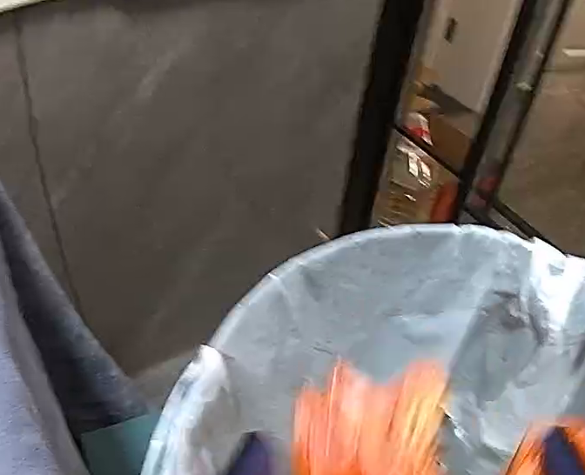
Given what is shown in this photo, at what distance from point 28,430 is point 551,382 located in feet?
0.880

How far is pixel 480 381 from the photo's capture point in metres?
0.302

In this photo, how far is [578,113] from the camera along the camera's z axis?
2.014 feet

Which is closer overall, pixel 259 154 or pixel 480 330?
pixel 480 330

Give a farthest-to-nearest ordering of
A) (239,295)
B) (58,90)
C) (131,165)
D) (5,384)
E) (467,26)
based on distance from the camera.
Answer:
(239,295) → (467,26) → (131,165) → (58,90) → (5,384)

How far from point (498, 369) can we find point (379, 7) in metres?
0.630

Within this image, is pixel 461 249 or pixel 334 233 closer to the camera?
pixel 461 249

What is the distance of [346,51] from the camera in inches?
30.54

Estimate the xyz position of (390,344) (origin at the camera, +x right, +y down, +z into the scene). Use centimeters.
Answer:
(5.4, 6.0, 29.3)

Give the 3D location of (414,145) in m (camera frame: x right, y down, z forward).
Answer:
(0.219, -0.171, 0.957)

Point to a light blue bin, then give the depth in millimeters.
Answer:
(473, 272), 271 millimeters

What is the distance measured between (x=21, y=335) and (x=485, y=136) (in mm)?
644

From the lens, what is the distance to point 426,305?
0.931 ft

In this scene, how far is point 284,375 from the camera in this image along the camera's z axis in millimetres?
246

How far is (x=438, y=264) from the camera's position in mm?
271

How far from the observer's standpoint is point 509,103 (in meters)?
0.669

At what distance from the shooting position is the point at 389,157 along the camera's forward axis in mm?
991

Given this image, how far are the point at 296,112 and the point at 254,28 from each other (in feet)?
0.561
